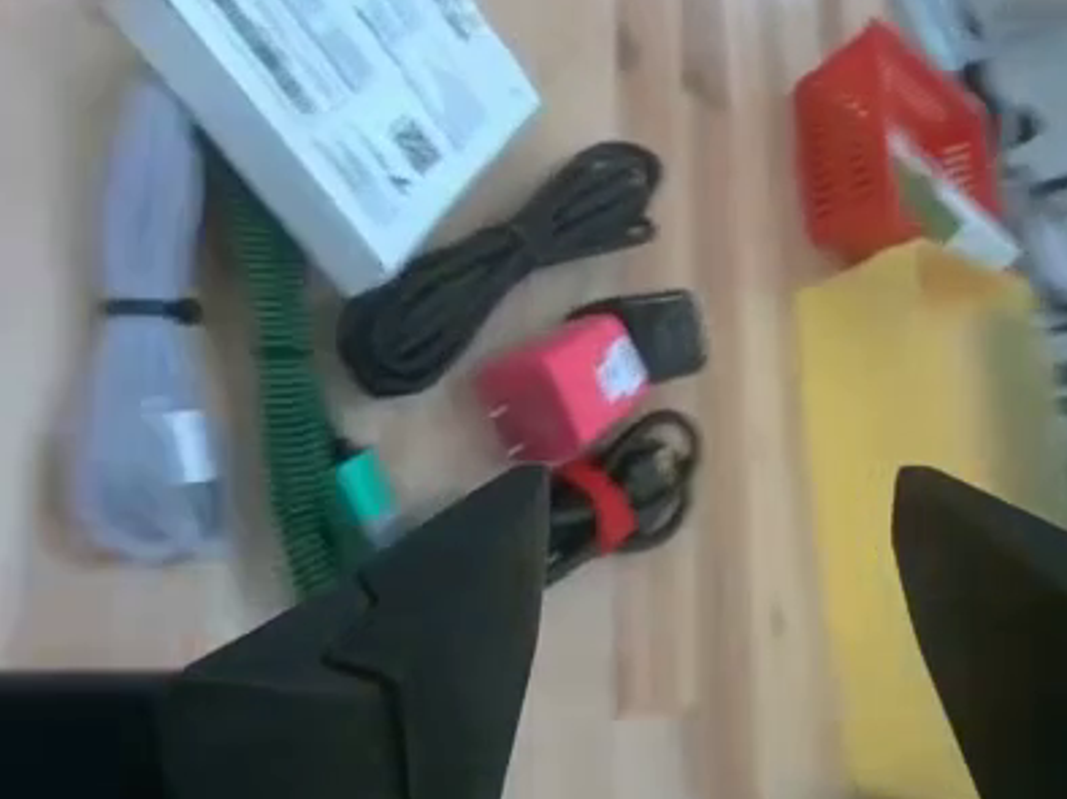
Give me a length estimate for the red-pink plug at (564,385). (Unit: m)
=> About 0.050 metres.
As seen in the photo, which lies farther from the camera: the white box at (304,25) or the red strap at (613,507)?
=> That would be the red strap.
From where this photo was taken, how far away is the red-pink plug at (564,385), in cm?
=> The red-pink plug at (564,385) sits about 25.8 centimetres away.
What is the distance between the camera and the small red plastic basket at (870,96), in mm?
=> Maybe 431 millimetres.
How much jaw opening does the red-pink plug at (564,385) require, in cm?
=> 3.5 centimetres, roughly.
